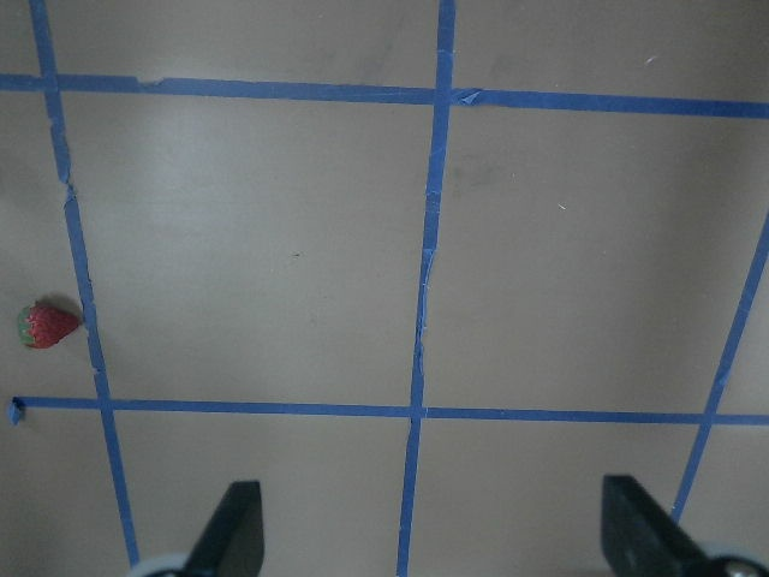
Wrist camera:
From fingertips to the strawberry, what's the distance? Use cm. 32.9 centimetres.
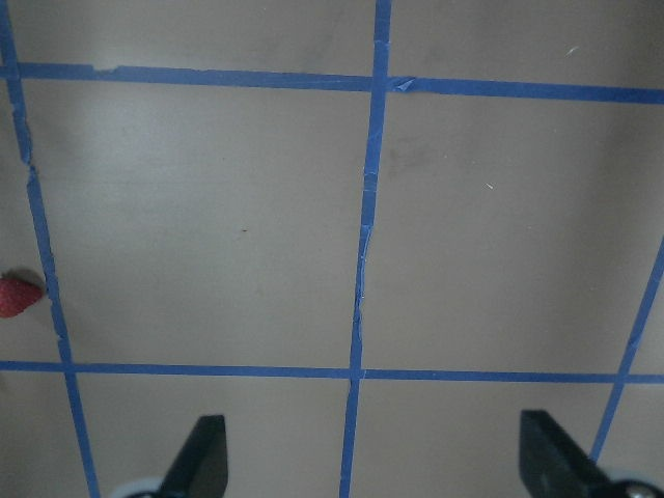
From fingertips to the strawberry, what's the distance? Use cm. 31.4 centimetres.
